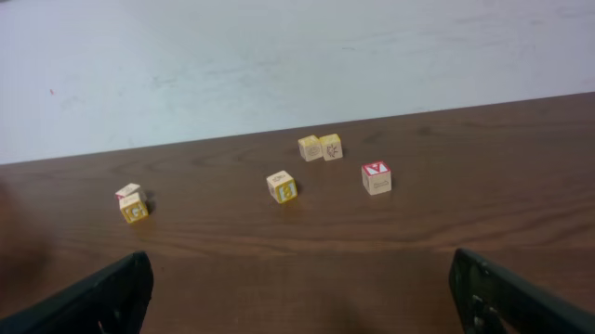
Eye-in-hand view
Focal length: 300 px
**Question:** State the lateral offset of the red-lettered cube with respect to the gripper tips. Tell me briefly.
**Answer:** 10.0 centimeters to the right.

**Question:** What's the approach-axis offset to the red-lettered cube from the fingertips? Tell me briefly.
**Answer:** I'd say 26.3 centimeters.

